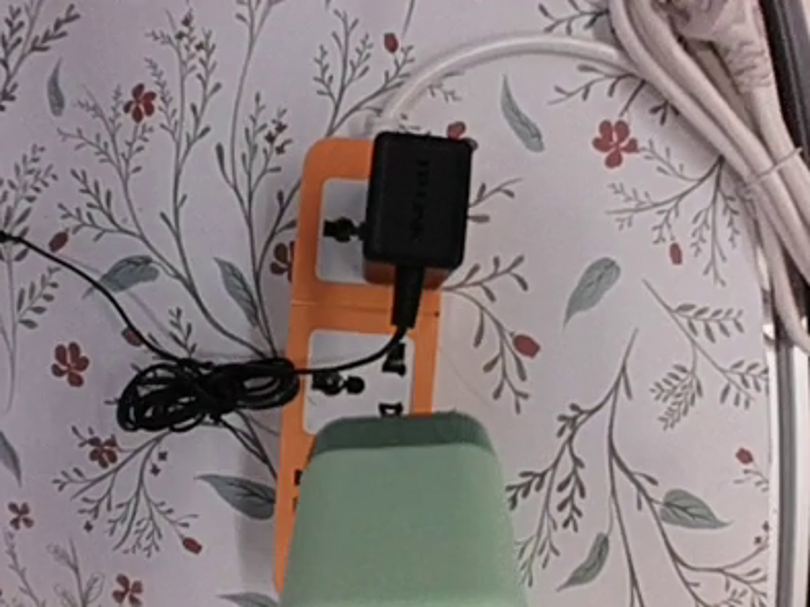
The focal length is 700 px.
What should the robot do to move the orange power strip near <340, 309> to where the black adapter near <418, 200> is? Give the distances along the camera's left/right, up/down and forward/back. [cm] Roughly is fine.
Right: 2 cm / up: 3 cm / back: 5 cm
Estimate the width of the black adapter: is it below 1 cm? True or false?
False
